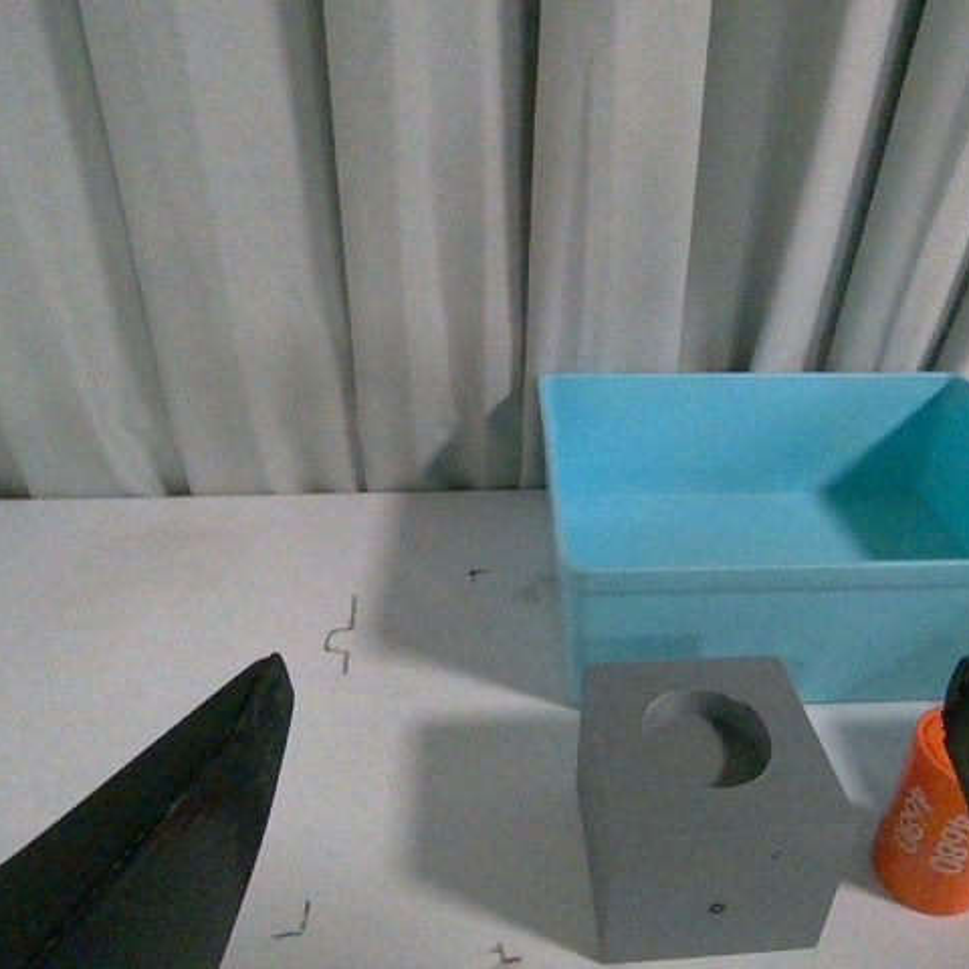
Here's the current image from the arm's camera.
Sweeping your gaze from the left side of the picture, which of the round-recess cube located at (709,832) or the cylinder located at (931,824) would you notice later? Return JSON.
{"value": "the cylinder"}
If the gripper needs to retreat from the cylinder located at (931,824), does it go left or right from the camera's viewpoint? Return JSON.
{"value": "left"}
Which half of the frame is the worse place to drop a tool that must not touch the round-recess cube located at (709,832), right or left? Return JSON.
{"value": "right"}
